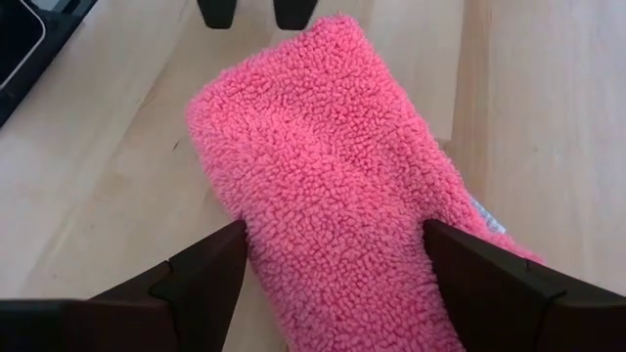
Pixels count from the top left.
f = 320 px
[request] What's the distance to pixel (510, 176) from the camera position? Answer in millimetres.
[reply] 127
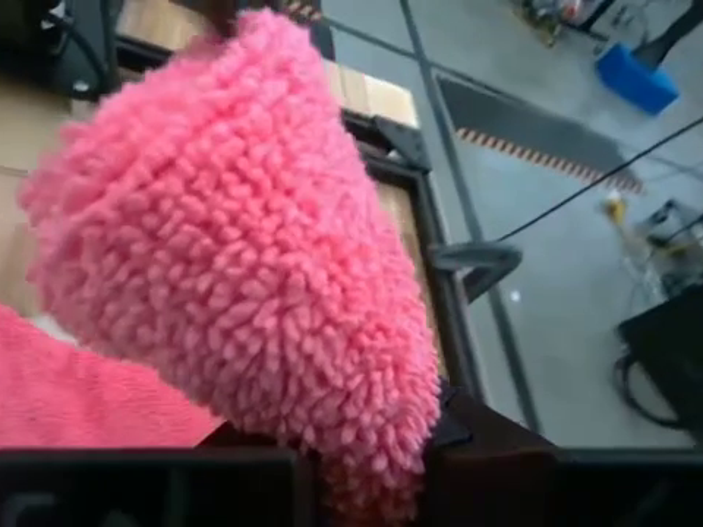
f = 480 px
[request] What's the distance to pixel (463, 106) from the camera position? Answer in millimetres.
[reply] 2532
